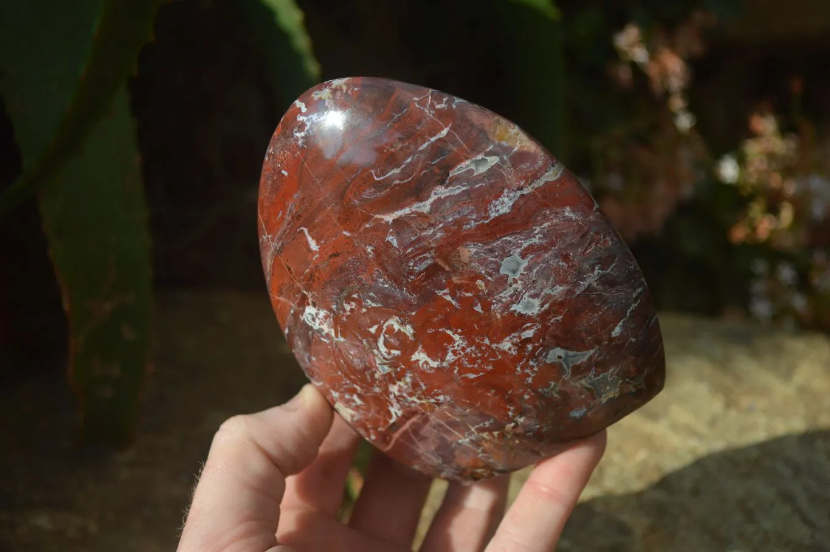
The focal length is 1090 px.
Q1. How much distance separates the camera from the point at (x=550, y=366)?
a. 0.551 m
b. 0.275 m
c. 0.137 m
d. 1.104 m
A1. a

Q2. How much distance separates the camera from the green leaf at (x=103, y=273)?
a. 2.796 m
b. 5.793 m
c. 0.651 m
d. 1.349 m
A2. c

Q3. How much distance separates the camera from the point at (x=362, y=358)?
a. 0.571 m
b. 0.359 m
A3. a

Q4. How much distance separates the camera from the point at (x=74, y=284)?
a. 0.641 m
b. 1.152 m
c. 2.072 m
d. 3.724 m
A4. a

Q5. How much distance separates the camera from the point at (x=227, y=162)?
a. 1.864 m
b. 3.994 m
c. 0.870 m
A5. c

